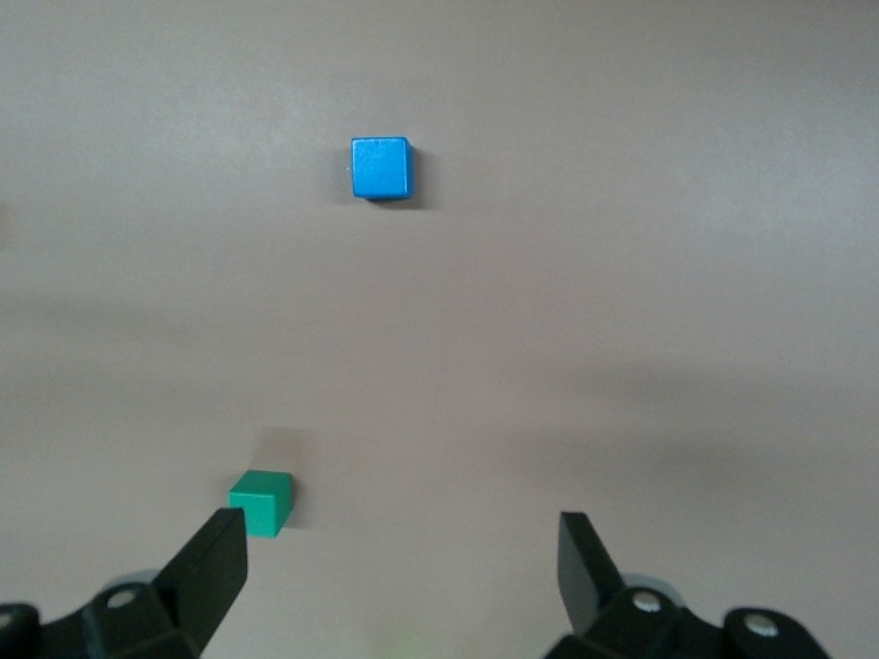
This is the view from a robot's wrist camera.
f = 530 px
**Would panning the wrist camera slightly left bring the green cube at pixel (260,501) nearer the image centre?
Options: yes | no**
yes

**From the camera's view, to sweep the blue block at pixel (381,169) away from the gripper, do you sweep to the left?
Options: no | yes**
yes

